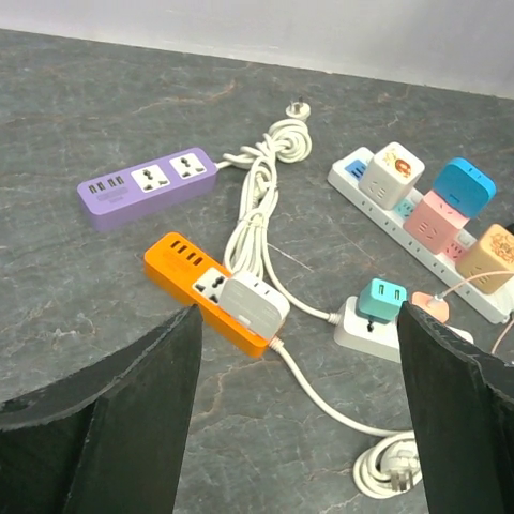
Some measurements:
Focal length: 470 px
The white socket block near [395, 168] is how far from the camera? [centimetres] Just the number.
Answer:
57.7
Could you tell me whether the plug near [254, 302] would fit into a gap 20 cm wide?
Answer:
Yes.
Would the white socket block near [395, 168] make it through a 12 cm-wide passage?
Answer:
Yes.
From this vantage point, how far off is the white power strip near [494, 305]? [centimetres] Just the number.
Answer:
57.8
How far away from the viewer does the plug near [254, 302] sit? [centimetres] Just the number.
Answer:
43.6
